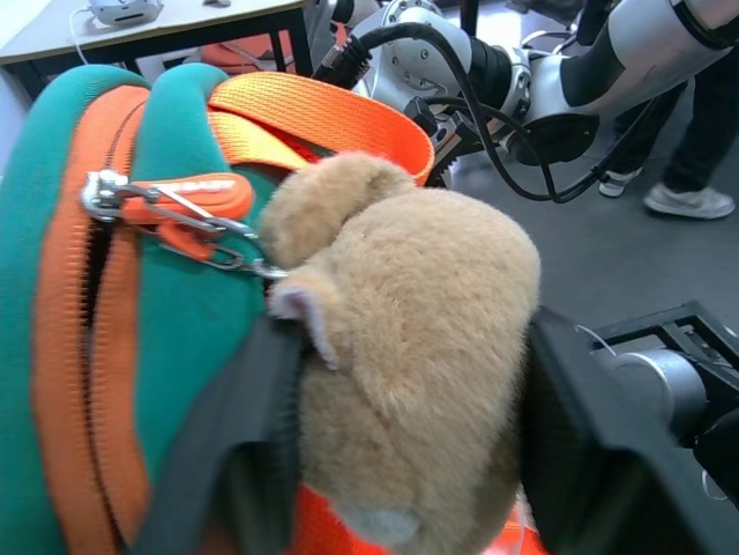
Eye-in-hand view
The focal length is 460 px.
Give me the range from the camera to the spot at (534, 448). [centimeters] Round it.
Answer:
7 centimeters.
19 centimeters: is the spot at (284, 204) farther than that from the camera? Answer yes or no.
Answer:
No.
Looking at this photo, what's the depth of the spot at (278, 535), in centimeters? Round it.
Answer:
Around 7 centimeters.
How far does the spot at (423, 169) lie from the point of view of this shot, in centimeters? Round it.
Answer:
Approximately 14 centimeters.
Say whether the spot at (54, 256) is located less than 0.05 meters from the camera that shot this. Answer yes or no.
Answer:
No.
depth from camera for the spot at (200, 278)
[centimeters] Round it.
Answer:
The depth is 9 centimeters.
